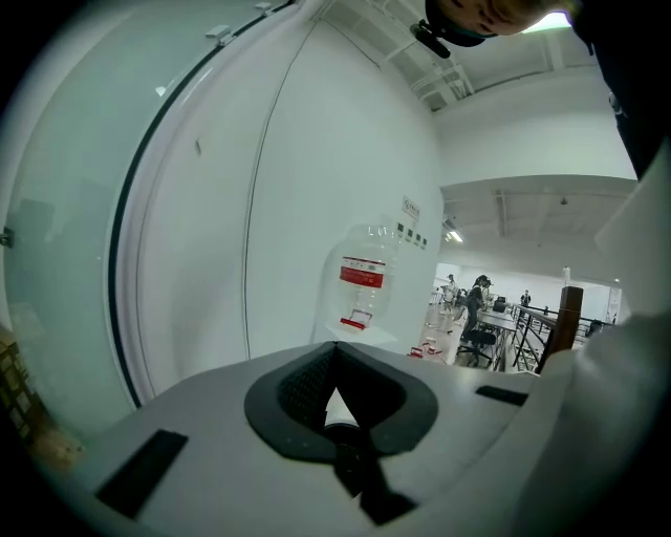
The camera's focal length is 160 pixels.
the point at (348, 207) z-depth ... 75.8cm
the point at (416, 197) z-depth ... 112.0cm
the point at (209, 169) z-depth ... 40.4cm
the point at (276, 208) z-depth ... 56.4cm
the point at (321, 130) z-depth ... 61.6cm
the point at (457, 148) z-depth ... 122.8cm
